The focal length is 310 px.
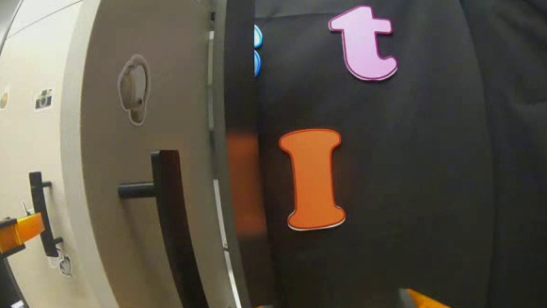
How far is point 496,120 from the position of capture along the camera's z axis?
821 millimetres

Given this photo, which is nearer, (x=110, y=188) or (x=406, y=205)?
(x=110, y=188)

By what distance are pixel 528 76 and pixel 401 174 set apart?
1.895 ft

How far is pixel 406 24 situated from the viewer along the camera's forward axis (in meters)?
0.90

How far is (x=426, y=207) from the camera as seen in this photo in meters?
0.85

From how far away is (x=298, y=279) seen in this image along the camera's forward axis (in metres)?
0.87

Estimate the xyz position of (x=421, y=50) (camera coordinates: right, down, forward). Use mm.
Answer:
(481, -414, 880)

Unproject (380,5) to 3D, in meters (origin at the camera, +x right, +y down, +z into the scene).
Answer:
(0.345, -0.605, 0.892)

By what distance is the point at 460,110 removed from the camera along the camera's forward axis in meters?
0.85

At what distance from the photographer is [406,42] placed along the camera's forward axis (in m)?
0.90

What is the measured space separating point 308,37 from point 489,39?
660 millimetres

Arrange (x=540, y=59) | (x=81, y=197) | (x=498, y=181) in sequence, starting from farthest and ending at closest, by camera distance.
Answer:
(x=498, y=181)
(x=540, y=59)
(x=81, y=197)

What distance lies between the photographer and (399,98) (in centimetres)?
87.8

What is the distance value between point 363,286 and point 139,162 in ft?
2.96

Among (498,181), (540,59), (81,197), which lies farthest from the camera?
(498,181)

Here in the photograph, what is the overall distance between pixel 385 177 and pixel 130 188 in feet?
2.71

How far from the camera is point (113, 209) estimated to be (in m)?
0.15

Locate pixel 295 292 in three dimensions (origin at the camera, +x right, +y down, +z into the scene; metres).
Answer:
(0.055, 0.502, 0.872)

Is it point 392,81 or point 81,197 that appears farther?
point 392,81

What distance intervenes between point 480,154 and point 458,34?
0.51 meters

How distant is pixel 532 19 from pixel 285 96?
2.840 feet

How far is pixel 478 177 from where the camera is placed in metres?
0.83

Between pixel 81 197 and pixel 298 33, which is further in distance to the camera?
pixel 298 33
